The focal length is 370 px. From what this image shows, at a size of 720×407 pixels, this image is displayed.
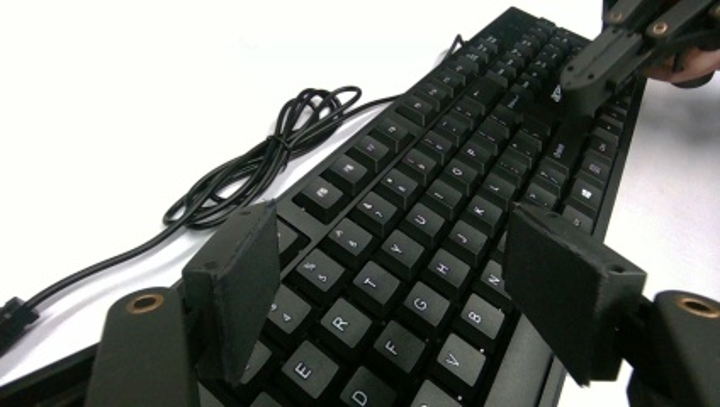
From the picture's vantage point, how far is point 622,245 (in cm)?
19.2

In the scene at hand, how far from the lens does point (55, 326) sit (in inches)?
5.11

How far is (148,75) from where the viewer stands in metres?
0.23

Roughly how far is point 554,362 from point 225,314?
124 millimetres

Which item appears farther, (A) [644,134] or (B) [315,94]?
(A) [644,134]

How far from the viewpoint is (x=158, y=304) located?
62mm

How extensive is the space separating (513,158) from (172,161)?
0.18m

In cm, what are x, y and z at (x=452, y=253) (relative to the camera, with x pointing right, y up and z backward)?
(3.8, -2.1, -15.3)

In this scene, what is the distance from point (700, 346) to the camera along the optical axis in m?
0.05

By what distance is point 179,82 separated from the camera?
225 millimetres

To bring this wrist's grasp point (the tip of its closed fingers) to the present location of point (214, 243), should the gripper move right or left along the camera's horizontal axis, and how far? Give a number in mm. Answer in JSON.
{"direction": "left", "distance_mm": 39}

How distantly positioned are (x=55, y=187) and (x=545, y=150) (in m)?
0.25

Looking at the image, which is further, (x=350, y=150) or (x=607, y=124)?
(x=607, y=124)

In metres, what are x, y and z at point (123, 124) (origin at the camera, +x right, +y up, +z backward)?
(-0.127, 0.042, -0.195)

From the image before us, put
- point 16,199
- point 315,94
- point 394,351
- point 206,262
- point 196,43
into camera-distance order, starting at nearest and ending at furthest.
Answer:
point 206,262
point 394,351
point 16,199
point 315,94
point 196,43

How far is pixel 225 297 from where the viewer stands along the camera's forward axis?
0.213 feet

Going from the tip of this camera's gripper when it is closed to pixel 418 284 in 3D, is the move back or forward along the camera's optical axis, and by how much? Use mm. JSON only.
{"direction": "forward", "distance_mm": 26}

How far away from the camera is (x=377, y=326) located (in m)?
0.13

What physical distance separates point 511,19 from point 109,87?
0.994 ft

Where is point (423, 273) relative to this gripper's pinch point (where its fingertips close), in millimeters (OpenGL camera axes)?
(15, -20, -32)

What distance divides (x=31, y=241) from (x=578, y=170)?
26.0cm

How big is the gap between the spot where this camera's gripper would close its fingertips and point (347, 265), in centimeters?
3.7

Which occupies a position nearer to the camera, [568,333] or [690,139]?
[568,333]

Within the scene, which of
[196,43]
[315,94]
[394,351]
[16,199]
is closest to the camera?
[394,351]

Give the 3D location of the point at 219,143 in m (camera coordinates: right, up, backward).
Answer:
(-0.075, 0.032, -0.198)

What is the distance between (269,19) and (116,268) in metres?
0.22

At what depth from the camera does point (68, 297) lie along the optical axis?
137mm
